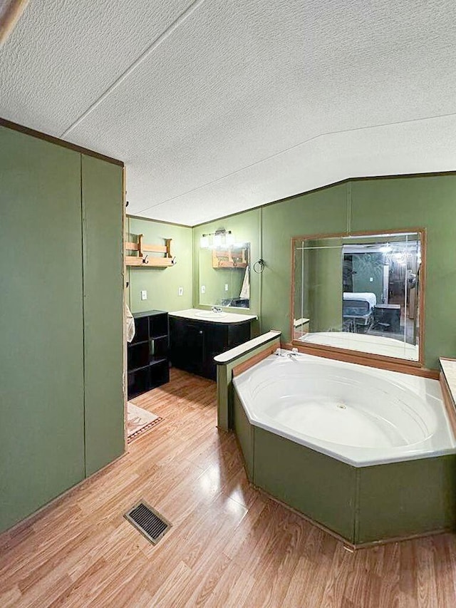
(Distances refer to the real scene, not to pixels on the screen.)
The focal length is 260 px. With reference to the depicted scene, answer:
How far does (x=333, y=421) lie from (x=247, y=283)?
2011mm

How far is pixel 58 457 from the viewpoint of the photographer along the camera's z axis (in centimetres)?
174

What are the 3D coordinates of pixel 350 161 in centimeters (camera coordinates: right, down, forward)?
(108, -125, 231)

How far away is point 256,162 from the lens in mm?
2270

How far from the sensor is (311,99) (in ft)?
4.87

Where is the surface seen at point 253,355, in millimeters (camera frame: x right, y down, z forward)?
(273, 553, 2834)

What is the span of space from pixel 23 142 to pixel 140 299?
2.34 m

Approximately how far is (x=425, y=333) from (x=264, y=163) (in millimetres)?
2177

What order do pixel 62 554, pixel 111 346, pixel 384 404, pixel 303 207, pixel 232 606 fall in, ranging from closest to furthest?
pixel 232 606 < pixel 62 554 < pixel 111 346 < pixel 384 404 < pixel 303 207

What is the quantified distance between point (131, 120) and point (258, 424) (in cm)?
207

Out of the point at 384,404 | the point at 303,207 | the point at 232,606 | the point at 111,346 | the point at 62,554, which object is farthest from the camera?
the point at 303,207

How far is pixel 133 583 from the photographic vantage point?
1284 millimetres

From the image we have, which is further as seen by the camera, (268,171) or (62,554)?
(268,171)

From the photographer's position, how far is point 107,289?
2.00 m

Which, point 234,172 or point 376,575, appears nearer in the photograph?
point 376,575

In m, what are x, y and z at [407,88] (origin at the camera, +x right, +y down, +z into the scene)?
(0.93, -1.12, 1.36)

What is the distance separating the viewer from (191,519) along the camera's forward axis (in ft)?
5.32

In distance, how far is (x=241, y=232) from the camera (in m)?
3.77

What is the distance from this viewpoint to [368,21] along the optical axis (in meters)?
1.01

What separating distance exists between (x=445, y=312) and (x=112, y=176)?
10.1 ft

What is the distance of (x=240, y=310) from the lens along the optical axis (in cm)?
384

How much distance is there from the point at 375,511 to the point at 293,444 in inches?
21.1

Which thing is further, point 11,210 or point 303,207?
point 303,207
